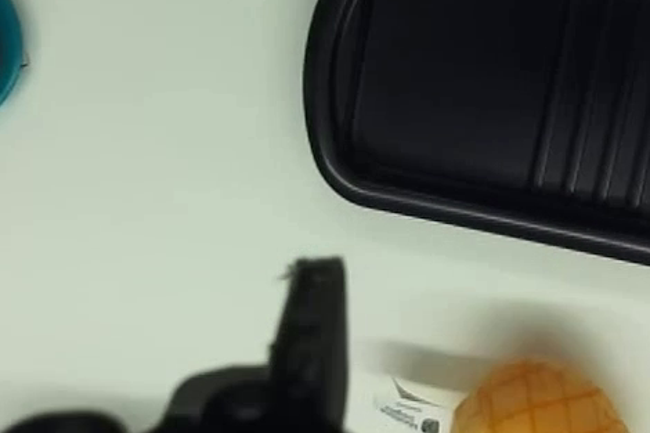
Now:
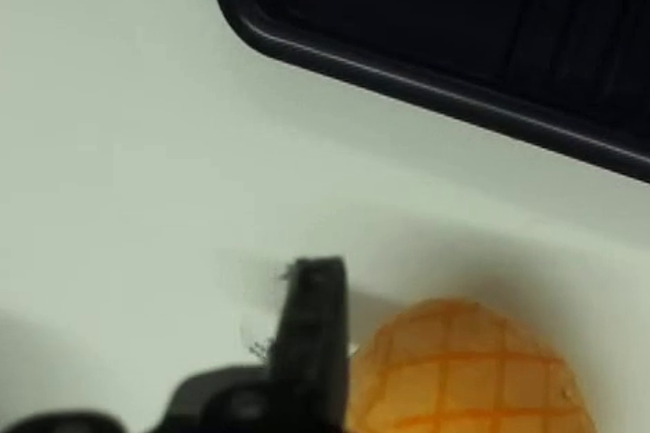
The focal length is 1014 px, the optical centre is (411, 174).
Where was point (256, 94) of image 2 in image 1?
[349, 226]
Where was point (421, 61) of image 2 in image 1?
[471, 195]
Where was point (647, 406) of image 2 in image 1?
out of view
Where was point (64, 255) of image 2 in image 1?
[219, 356]
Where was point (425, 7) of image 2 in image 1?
[467, 154]
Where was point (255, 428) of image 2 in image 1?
on the gripper
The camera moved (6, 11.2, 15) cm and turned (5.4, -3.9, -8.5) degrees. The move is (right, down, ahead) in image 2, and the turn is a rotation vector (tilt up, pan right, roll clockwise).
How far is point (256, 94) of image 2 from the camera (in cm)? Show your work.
Same point in image 1: (349, 226)
Lens distortion: small
Corrected for the turn = (349, 226) rotated by (-5.4, 3.9, 8.5) degrees = (403, 317)
Disparity in y = 317 - 94 = 223 px
Pixels from centre = 317 - 174 = 143 px
Depth = (focal length * move down - pixels from centre * move ahead) / disparity = (1014 * 11.2 - 143 * 15) / 223 = (11356.8 - 2145) / 223 = 9211.8 / 223 = 41.3 cm
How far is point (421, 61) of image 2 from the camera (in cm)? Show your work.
Same point in image 1: (471, 195)
Lens distortion: small
Corrected for the turn = (471, 195) rotated by (-5.4, 3.9, 8.5) degrees = (530, 305)
Disparity in y = 305 - 61 = 244 px
Pixels from centre = 305 - 174 = 131 px
Depth = (focal length * move down - pixels from centre * move ahead) / disparity = (1014 * 11.2 - 131 * 15) / 244 = (11356.8 - 1965) / 244 = 9391.8 / 244 = 38.5 cm
